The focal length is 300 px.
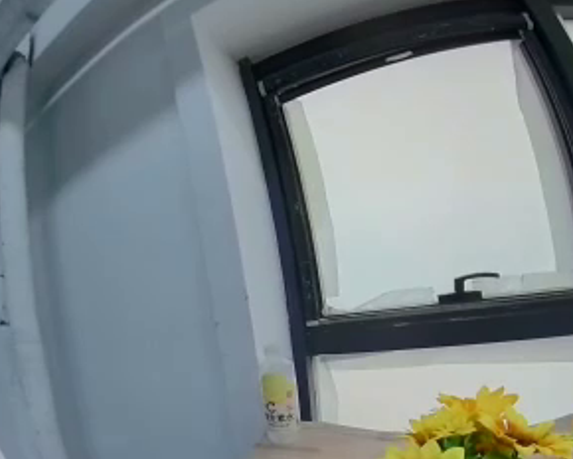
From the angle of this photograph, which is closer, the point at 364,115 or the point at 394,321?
the point at 394,321

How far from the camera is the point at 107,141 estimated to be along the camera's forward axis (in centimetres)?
81.6

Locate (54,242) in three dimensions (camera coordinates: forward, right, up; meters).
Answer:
(0.850, -0.781, 0.009)

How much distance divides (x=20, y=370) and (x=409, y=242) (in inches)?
45.54

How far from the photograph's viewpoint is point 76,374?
740mm

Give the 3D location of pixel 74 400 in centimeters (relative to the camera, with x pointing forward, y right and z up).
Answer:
(72.8, -71.6, -55.3)

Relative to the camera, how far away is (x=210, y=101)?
0.693 metres

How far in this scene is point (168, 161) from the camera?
729 millimetres

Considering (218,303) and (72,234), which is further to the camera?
(72,234)

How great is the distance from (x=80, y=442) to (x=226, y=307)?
0.824 m

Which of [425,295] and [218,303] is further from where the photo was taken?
[425,295]

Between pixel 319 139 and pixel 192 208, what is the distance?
467 millimetres

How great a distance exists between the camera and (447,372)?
2.406 ft

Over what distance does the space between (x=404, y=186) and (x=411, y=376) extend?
50.6cm

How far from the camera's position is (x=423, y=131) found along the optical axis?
2.859 feet

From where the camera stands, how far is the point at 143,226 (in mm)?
726

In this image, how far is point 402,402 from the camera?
2.462ft

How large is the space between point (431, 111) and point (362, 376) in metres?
0.752

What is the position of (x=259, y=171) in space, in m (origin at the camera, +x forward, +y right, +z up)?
(0.876, -0.070, 0.163)

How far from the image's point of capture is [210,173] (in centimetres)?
66.4

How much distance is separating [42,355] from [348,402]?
922mm
